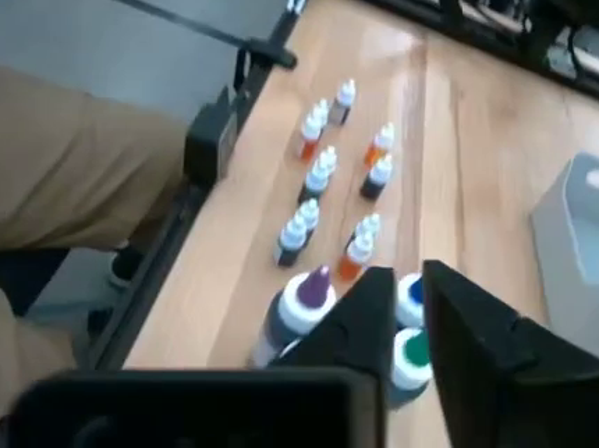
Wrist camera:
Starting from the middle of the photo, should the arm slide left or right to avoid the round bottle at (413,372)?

left

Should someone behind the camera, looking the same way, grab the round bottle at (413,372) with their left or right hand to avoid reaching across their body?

right

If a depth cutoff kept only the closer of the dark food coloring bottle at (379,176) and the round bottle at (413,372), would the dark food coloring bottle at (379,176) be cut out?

yes

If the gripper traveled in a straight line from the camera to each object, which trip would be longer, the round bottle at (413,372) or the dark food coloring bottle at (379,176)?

the dark food coloring bottle

